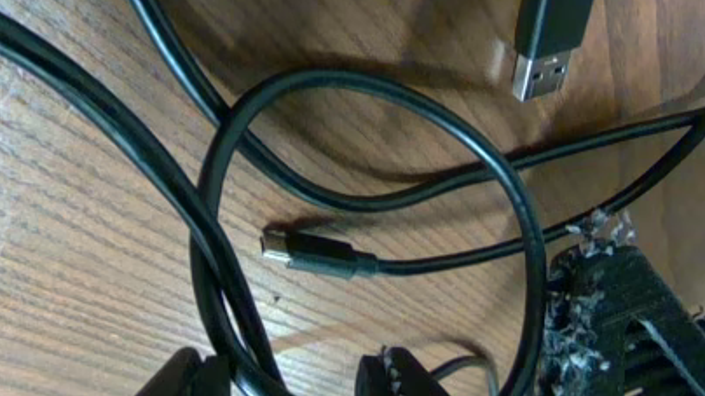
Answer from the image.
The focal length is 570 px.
In camera coordinates, the spot at pixel (325, 168) has a depth of 13.7 centimetres.
Between the spot at pixel (121, 274) and the spot at pixel (49, 157), the nearer to the camera turns out to be the spot at pixel (49, 157).
Straight-line distance, the spot at pixel (479, 58) to the spot at pixel (121, 274): 9.9 centimetres.
